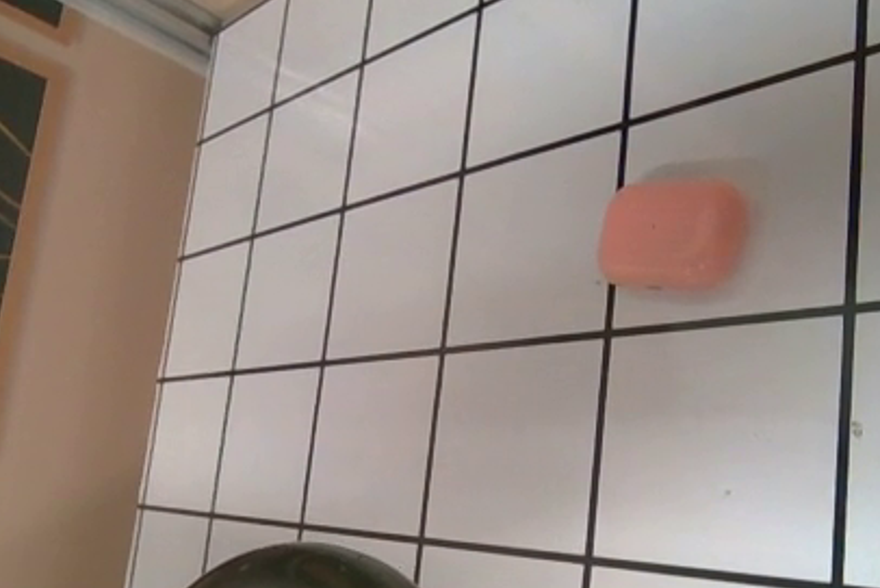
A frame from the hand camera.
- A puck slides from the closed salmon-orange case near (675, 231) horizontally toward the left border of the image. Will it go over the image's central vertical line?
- yes
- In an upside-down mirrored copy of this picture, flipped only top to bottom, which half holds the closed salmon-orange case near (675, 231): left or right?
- right
